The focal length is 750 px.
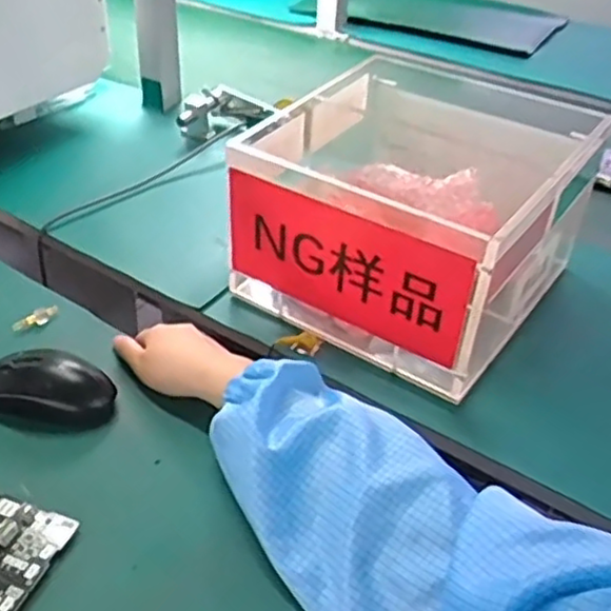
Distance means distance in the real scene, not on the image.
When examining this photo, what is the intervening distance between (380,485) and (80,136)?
0.756 m

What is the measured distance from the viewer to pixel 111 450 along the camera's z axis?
1.812 feet

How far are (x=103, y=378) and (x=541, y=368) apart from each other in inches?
14.85

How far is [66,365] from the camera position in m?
0.582

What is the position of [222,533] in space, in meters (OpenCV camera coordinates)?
(-0.056, 0.155, 0.497)

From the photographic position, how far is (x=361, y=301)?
2.132ft

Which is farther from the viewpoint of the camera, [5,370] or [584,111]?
[584,111]

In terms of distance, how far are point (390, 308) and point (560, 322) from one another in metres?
0.190

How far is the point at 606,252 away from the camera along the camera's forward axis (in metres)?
0.811

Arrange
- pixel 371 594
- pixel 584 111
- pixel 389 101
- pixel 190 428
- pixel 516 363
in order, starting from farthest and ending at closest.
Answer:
1. pixel 584 111
2. pixel 389 101
3. pixel 516 363
4. pixel 190 428
5. pixel 371 594

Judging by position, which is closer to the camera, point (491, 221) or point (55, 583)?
point (55, 583)

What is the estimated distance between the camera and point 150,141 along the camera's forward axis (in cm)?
100.9

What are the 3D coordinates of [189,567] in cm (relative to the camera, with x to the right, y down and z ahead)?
(-7.6, 17.2, 47.8)

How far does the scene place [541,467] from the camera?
591mm

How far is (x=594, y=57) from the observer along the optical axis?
3.917ft

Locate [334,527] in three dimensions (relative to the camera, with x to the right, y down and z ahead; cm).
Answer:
(1.8, 13.8, 46.4)

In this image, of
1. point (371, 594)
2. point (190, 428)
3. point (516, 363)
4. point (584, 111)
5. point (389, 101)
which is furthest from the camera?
point (584, 111)

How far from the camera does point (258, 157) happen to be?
24.94 inches

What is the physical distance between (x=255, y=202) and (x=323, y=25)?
0.830 m

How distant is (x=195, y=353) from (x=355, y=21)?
0.970 metres

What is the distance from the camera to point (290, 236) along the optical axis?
66.1 cm

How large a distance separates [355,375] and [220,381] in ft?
0.521
